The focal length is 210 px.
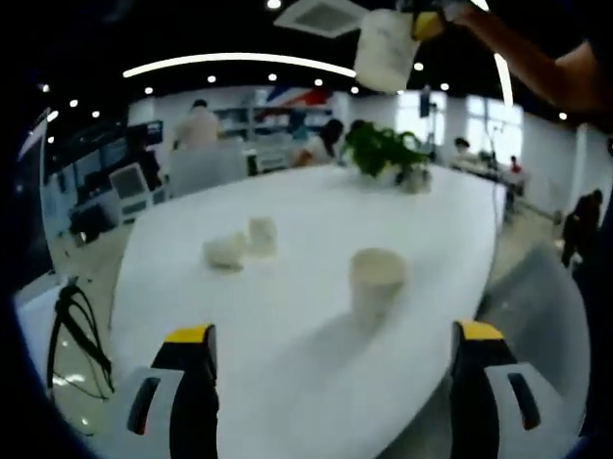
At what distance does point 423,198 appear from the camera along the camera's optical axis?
2.570 feet

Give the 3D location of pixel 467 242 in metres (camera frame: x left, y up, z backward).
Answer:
(-0.441, -0.031, -0.449)

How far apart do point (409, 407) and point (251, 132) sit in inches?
218.29

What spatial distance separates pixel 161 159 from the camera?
2.58 metres

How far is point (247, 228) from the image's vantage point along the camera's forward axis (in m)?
0.58

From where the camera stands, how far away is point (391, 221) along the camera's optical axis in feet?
1.90

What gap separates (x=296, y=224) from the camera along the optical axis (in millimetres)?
583

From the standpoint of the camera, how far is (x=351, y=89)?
5809 mm

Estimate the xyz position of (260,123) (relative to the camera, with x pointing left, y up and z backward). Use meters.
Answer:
(1.225, 2.732, -4.837)

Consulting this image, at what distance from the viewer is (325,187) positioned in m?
0.93

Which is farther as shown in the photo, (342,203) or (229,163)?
(229,163)

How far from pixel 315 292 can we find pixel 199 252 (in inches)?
12.29

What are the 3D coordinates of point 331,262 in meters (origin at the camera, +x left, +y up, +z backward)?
(-0.050, -0.067, -0.415)

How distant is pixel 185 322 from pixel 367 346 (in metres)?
0.28

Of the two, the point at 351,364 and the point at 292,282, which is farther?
the point at 292,282

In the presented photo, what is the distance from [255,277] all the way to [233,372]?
19.6 centimetres

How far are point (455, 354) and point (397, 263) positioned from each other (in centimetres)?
18.1

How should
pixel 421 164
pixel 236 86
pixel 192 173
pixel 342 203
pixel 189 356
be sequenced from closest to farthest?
pixel 189 356, pixel 342 203, pixel 421 164, pixel 192 173, pixel 236 86

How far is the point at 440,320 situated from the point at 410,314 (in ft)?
0.17

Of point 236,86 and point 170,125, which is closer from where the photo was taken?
point 170,125

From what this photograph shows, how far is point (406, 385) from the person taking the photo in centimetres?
17.4

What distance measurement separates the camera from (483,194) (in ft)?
2.98

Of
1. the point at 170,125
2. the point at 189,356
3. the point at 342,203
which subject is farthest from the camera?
the point at 170,125
